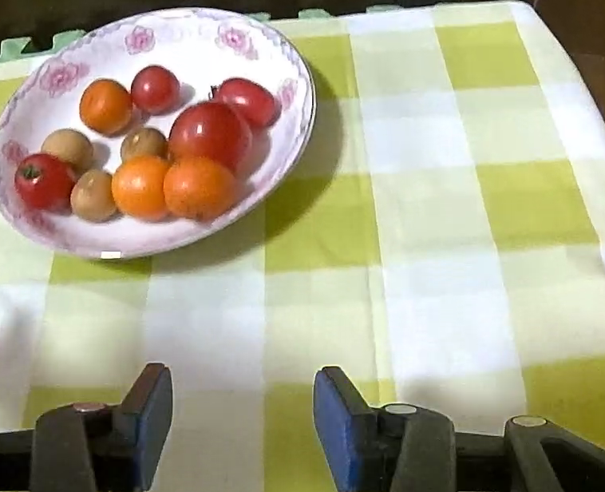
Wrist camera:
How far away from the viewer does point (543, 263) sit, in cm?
27.2 cm

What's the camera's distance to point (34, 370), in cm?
25.9 cm

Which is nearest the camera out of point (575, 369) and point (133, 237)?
point (575, 369)

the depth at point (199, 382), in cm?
25.3 cm

